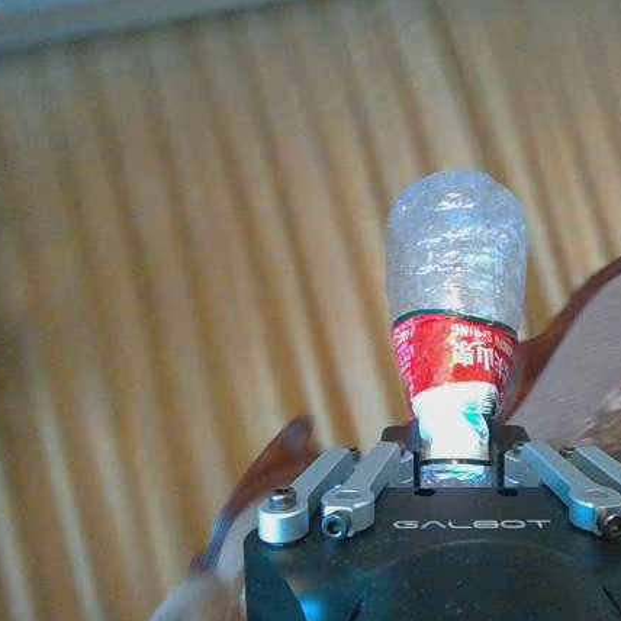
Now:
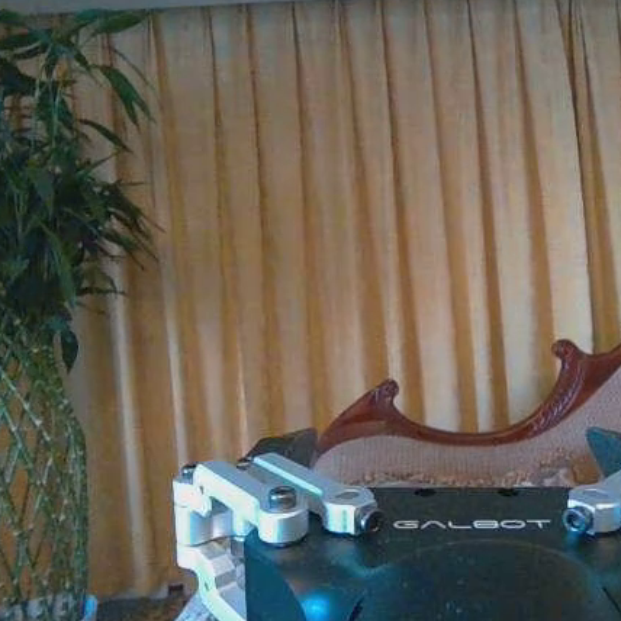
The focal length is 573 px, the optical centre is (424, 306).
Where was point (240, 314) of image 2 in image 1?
[127, 379]
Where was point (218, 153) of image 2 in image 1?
[73, 202]
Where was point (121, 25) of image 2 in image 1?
out of view
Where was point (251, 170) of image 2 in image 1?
[115, 215]
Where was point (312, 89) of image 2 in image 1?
[171, 117]
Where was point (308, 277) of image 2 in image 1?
[200, 323]
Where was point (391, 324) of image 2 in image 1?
[304, 357]
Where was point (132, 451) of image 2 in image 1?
[16, 570]
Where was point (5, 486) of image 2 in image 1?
out of view
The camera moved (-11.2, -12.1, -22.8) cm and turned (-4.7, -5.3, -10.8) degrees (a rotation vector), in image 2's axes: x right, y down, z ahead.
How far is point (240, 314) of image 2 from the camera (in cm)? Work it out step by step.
Match in image 1: (127, 379)
Lens distortion: small
Without the rotation = (127, 379) rotated by (4.7, 5.3, 10.8) degrees = (188, 280)
Parallax in x = 188 - 240 = -52 px
Pixels from centre = 188 - 424 = -236 px
Depth = (focal length * move right - pixels from centre * move ahead) / parallax = (573 * (-11.2) - (-236) * (-22.8)) / (-52) = (-6417.6 - 5380.8) / (-52) = -11798.4 / (-52) = 226.9 cm
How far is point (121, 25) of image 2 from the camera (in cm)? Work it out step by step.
Match in image 1: out of view, so can't triangulate
Depth: about 162.0 cm
